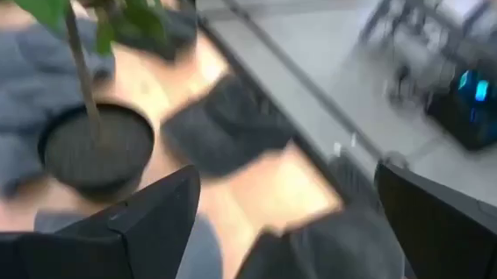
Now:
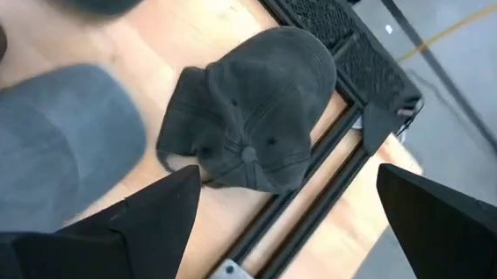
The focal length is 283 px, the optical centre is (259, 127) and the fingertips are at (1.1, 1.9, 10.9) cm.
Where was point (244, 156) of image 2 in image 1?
out of view
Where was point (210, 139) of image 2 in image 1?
out of view
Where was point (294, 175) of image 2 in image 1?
out of view
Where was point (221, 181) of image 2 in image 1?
out of view
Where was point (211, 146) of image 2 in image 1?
out of view
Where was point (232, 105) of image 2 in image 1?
[310, 264]
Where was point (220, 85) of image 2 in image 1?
[300, 244]
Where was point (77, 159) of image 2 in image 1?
out of view
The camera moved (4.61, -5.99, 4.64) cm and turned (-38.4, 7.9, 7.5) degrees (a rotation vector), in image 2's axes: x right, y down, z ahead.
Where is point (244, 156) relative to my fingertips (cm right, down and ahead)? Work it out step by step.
Same point in image 1: out of view, so can't triangulate
Depth by eye: about 31.1 cm
Right of the camera = (x - centre x) * depth / focal length = (244 - 259) * 31.1 / 283 = -1.6 cm
Down from the camera = (y - centre y) * depth / focal length = (156 - 127) * 31.1 / 283 = 3.2 cm
Offset = (right, down, depth) - fingertips = (-1.6, 3.2, 31.1) - (1.1, 1.9, 10.9) = (-2.7, 1.3, 20.2) cm
Would closing now pinch that exact spot? no
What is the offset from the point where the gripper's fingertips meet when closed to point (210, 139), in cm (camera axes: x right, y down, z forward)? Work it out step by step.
Same point in image 1: out of view, so can't triangulate
Depth by eye: about 31.1 cm
Right of the camera = (x - centre x) * depth / focal length = (210 - 259) * 31.1 / 283 = -5.4 cm
Down from the camera = (y - centre y) * depth / focal length = (139 - 127) * 31.1 / 283 = 1.3 cm
Offset = (right, down, depth) - fingertips = (-5.4, 1.3, 31.1) - (1.1, 1.9, 10.9) = (-6.5, -0.6, 20.2) cm
Would closing now pinch that exact spot? no
